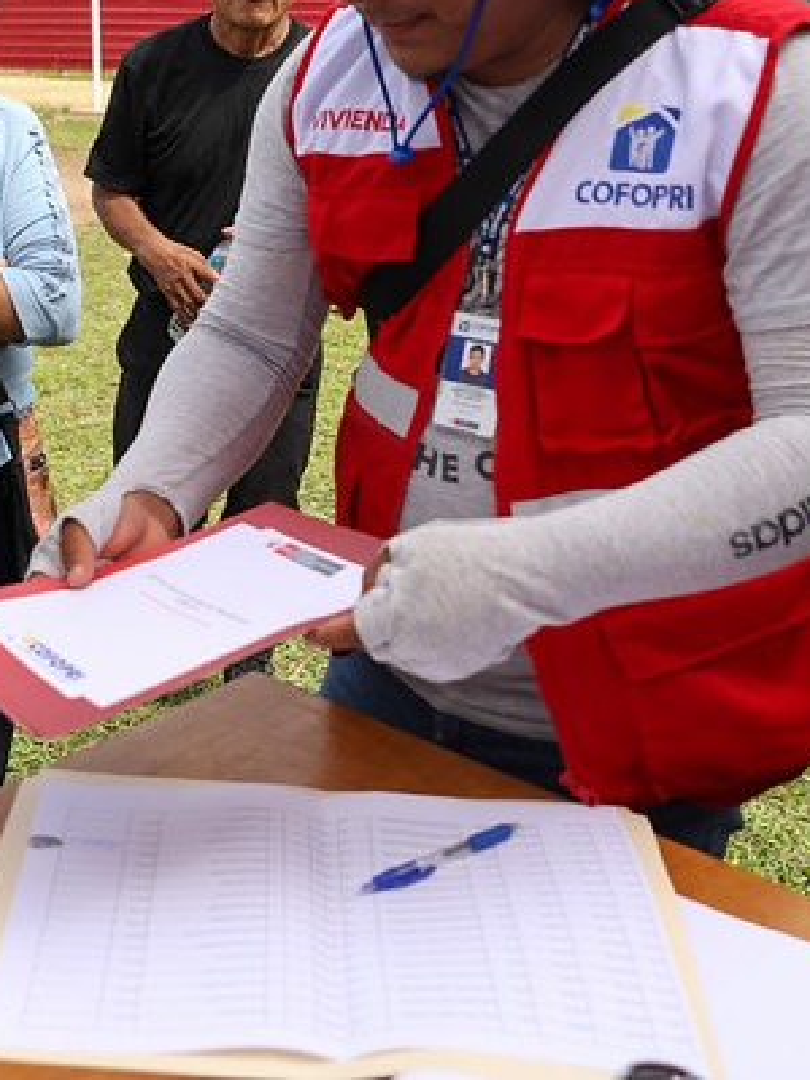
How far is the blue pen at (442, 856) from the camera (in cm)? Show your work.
Edges: (362, 893), (518, 828)
True size across the view ≈ 15.1 cm
Size in the image = √((518 - 362)² + (893 - 828)²) = 169 px
Focal length ≈ 1450 px
Distance = focal length × true size / size in the image = 1450 × 15.1 / 169 = 129.6 cm
